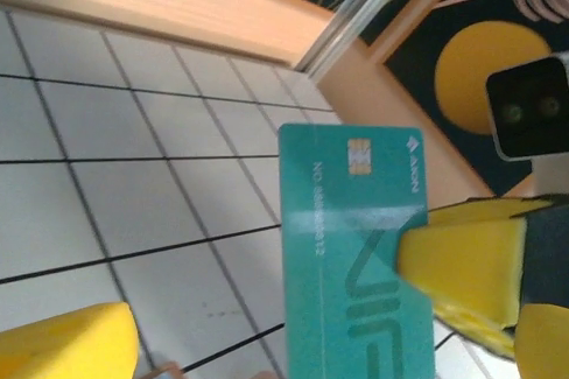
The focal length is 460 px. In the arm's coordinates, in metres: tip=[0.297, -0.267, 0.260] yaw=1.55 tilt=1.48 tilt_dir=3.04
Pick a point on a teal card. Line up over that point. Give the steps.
Teal card: at (350, 285)
Spot straight below the gripper: below the image
Offset right in the image ≈ 0.025 m
Offset up in the image ≈ 0.038 m
Image right, in the arm's axes = (cos(yaw), sin(yaw)) = (cos(1.55), sin(1.55)) = (0.021, 1.000)
Image up, in the arm's axes = (-sin(yaw), cos(yaw)) = (-1.000, 0.021)
Move = offset right × image right + offset up × image up = 0.025 × (0.021, 1.000) + 0.038 × (-1.000, 0.021) = (-0.037, 0.026) m
Target = tip + move = (0.297, -0.267) + (-0.037, 0.026) = (0.260, -0.241) m
Length of the move = √((-0.037)² + 0.026²) = 0.045 m
Lined up to begin with (within 0.02 m)? 0.045 ≥ 0.02, so no
